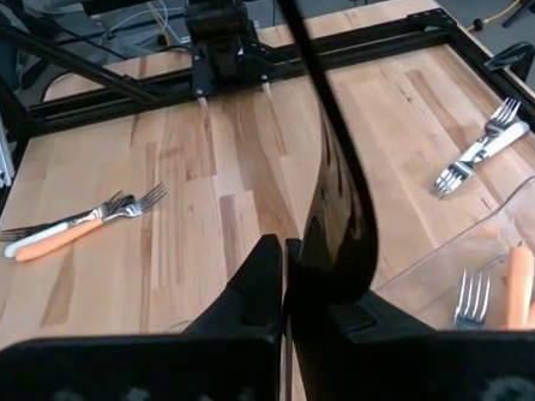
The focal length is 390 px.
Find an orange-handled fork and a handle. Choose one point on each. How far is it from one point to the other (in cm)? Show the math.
Orange-handled fork: pixel (36, 250), depth ~ 48.6 cm
Handle: pixel (58, 227), depth ~ 49.9 cm
Offset across the image ~ 3.5 cm
Depth offset = 49.9 - 48.6 = 1.3 cm
Straight-line distance = sqrt(offset across the image**2 + depth offset**2) = sqrt(3.5**2 + 1.3**2) = 3.7 cm
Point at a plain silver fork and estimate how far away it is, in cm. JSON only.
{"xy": [476, 281], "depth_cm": 37.5}
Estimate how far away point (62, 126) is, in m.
0.655
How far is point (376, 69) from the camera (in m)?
0.625
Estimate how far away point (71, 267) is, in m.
0.469
